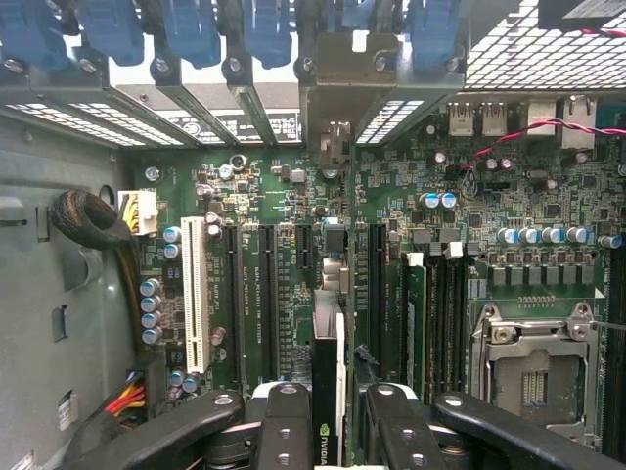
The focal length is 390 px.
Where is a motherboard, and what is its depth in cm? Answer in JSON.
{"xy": [464, 263], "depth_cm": 21.8}
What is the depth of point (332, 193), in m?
0.219
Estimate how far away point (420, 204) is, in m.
0.219
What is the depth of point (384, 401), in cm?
10.1
